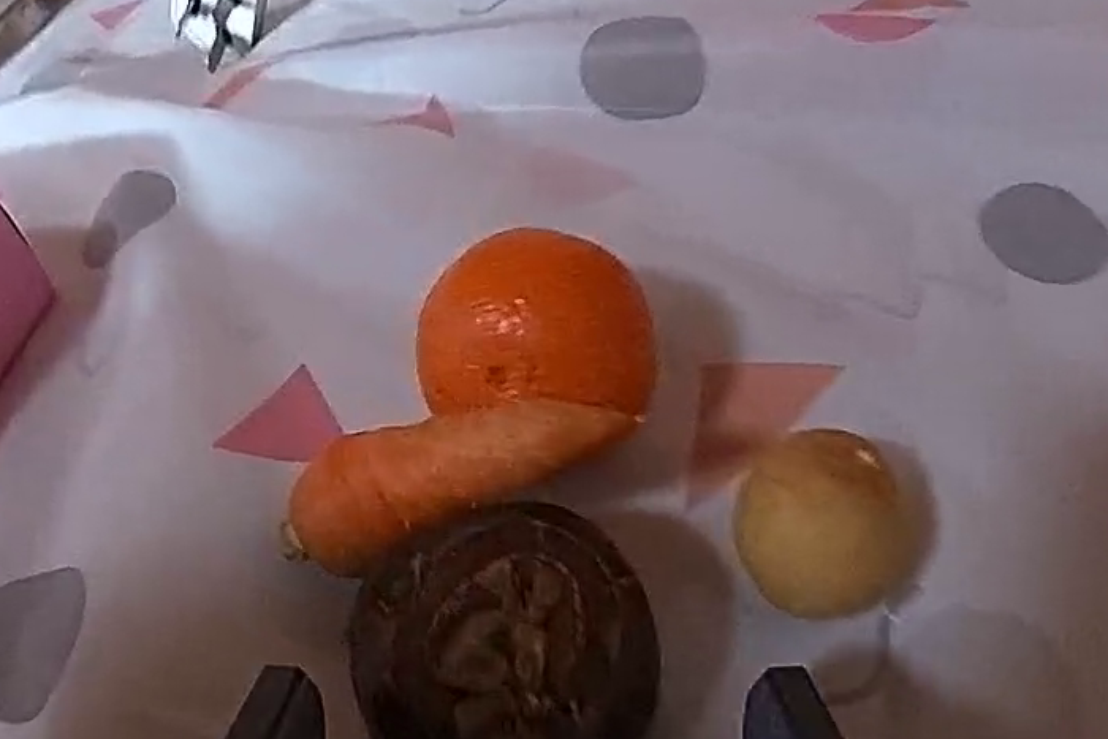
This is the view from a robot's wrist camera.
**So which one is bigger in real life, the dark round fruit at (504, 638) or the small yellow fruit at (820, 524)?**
the dark round fruit

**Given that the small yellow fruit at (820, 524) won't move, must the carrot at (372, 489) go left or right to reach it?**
right

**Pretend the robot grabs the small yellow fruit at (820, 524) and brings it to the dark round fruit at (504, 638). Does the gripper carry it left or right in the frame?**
left

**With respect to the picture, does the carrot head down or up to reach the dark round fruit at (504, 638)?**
down

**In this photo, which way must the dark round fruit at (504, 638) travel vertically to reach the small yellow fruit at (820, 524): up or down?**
up

